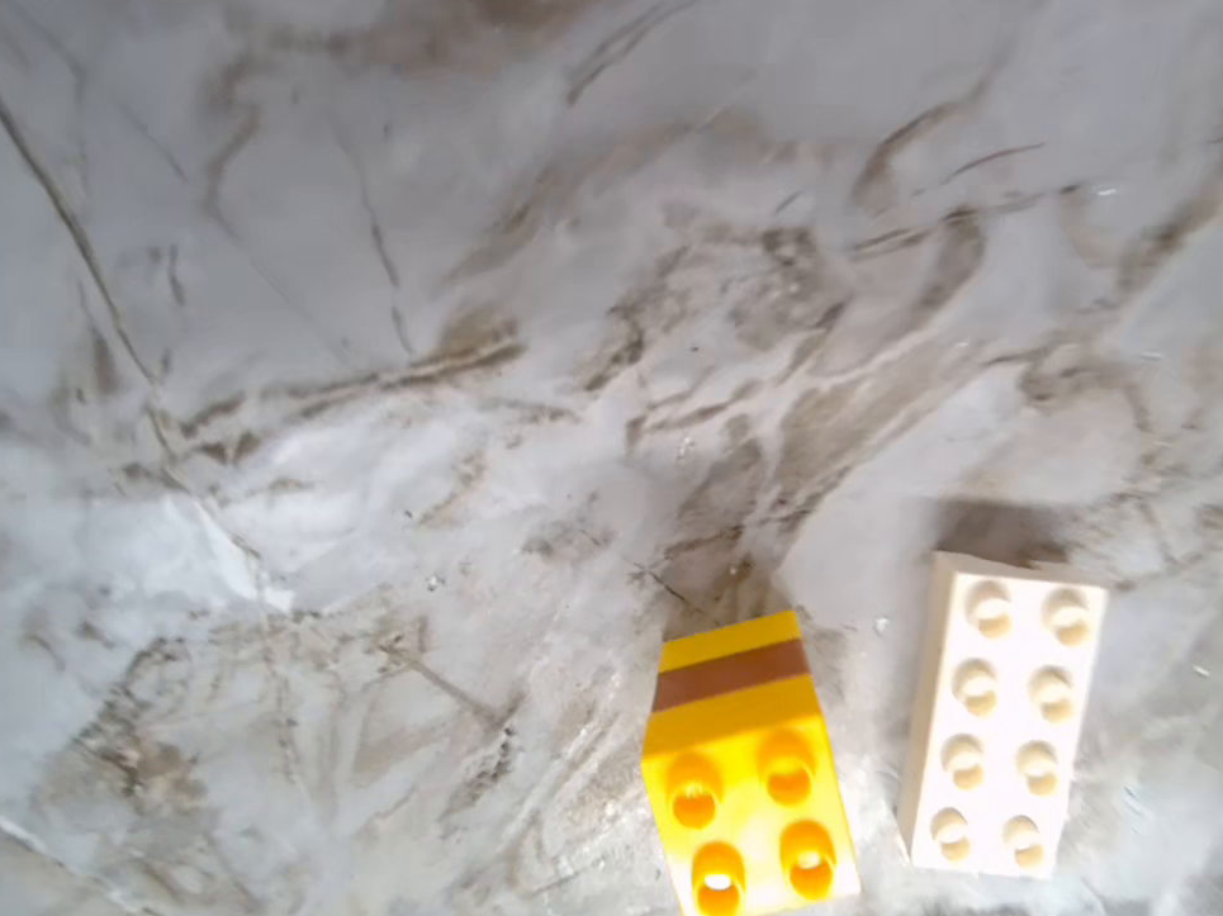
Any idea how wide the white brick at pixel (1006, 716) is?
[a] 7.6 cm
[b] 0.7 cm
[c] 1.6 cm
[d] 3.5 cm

[d] 3.5 cm

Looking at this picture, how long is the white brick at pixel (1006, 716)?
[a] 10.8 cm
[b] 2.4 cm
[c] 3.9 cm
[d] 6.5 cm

[d] 6.5 cm

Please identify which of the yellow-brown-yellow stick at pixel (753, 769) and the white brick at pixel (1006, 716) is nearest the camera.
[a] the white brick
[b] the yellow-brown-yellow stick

[b] the yellow-brown-yellow stick

